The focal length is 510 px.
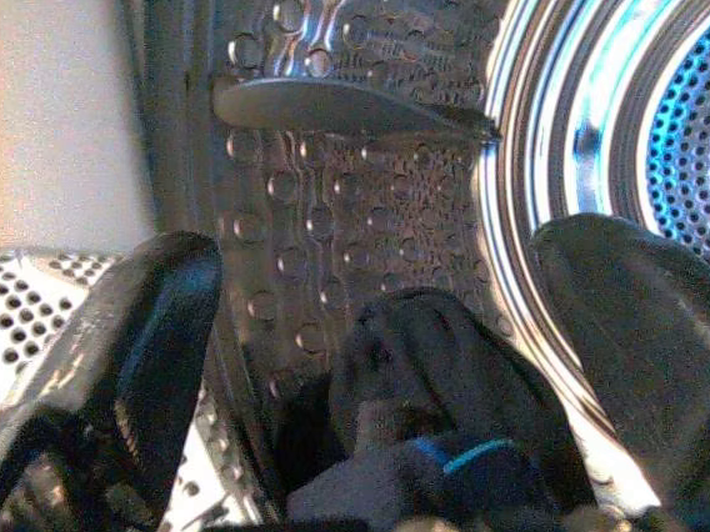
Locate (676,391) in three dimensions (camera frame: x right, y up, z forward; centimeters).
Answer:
(4.2, -1.7, 6.7)

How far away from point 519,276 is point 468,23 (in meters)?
0.24

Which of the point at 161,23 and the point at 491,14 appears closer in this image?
the point at 161,23

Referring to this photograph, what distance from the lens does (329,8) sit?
0.36m

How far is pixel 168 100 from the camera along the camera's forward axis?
270 mm

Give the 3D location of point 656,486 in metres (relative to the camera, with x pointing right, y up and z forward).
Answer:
(0.041, -0.030, 0.069)

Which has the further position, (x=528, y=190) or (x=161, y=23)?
(x=528, y=190)

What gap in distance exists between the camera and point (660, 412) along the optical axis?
0.07m

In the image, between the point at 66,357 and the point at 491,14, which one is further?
the point at 491,14

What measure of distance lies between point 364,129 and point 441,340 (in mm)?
214

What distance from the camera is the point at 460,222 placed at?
19.48 inches

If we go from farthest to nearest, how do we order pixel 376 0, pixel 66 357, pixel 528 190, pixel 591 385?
1. pixel 528 190
2. pixel 376 0
3. pixel 591 385
4. pixel 66 357

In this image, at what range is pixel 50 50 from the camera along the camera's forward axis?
0.729 ft

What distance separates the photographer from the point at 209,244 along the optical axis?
0.09 m

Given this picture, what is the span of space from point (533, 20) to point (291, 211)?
0.30 m

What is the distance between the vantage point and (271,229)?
0.35 meters

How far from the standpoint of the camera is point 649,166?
1.606ft

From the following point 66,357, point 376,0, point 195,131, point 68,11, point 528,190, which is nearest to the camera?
point 66,357

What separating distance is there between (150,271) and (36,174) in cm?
19.1

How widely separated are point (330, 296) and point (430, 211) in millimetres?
159

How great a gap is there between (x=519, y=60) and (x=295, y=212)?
10.84 inches

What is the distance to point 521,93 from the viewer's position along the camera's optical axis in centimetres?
48.5

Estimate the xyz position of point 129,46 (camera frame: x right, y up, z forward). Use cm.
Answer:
(-11.2, 10.8, 24.6)
